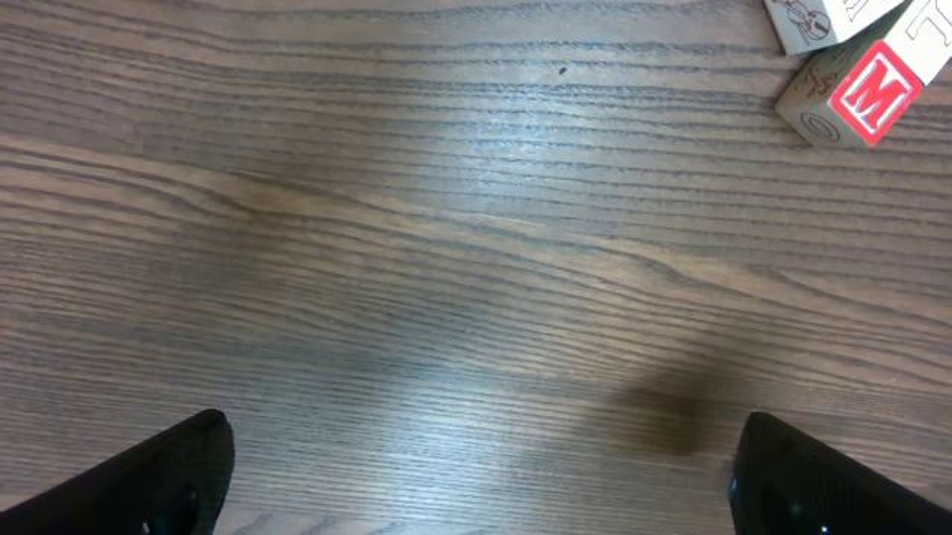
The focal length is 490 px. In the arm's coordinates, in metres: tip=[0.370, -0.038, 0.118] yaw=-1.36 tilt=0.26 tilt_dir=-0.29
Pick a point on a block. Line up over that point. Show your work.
Block: pixel (814, 23)
Where the gripper would land: (439, 281)
Gap right in the picture ≈ 0.147 m
Gap up in the picture ≈ 0.107 m
Picture right, in the arm's axes = (cos(yaw), sin(yaw)) = (cos(-1.36), sin(-1.36)) = (0.209, -0.978)
Picture up, in the arm's axes = (-sin(yaw), cos(yaw)) = (0.978, 0.209)
Move = gap right × picture right + gap up × picture up = 0.147 × (0.209, -0.978) + 0.107 × (0.978, 0.209) = (0.135, -0.121) m
New position = tip + move = (0.370, -0.038) + (0.135, -0.121) = (0.505, -0.159) m
Distance to move = √(0.135² + (-0.121)²) = 0.181 m
Lined up before the move (within 0.02 m)? 0.181 ≥ 0.02, so no
